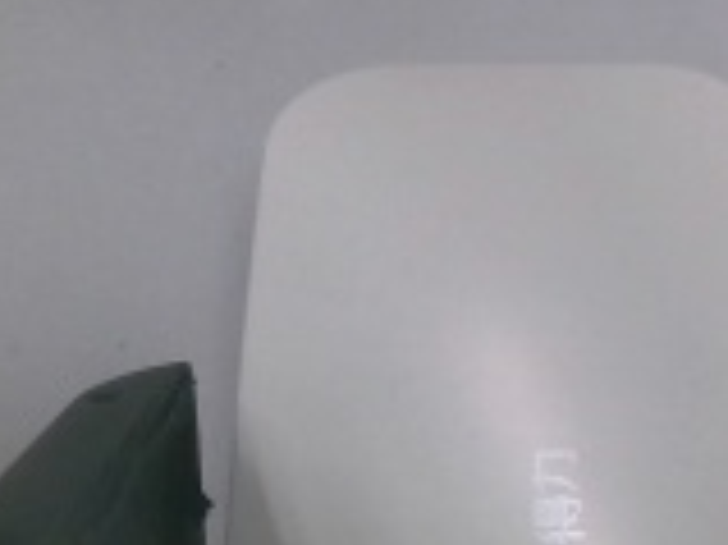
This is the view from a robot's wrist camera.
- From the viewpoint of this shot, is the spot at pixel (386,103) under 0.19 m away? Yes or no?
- yes
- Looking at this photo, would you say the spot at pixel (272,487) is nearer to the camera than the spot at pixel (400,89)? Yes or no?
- yes
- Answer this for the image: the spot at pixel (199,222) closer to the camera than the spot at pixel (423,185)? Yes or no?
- no
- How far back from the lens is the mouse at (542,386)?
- The mouse at (542,386) is at a depth of 0.082 m.
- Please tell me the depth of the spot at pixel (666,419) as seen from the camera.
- The spot at pixel (666,419) is at a depth of 0.080 m.
